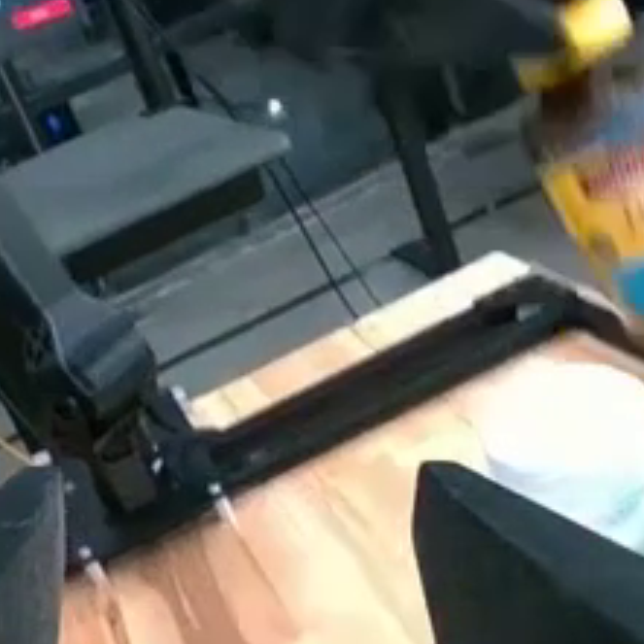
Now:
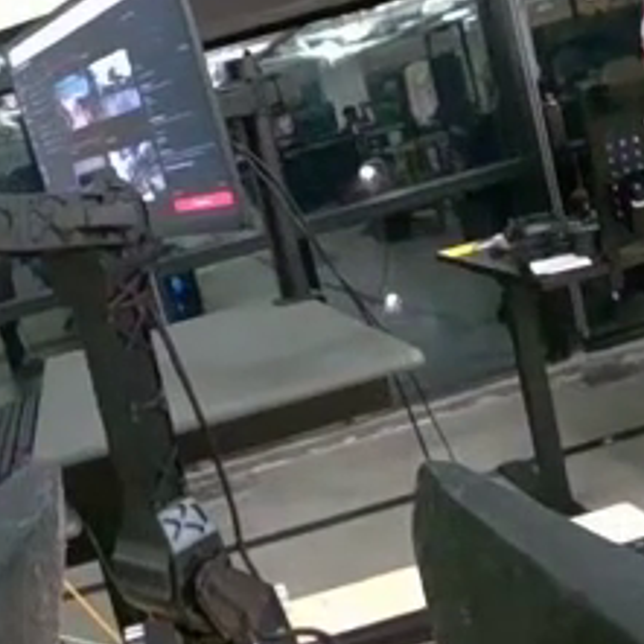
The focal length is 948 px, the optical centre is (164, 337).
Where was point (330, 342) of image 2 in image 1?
[197, 142]
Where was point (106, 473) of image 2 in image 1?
out of view
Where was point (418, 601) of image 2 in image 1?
[309, 378]
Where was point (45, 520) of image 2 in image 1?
on the gripper
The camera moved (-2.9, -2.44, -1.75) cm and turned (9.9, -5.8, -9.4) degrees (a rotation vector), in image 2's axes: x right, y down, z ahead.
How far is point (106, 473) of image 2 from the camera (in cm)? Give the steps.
In image 1: out of view, so can't triangulate
Depth by eye ≈ 107.0 cm
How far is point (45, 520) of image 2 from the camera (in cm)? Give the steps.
In image 1: it moves with the camera, so can't triangulate
Depth by eye ≈ 9.2 cm
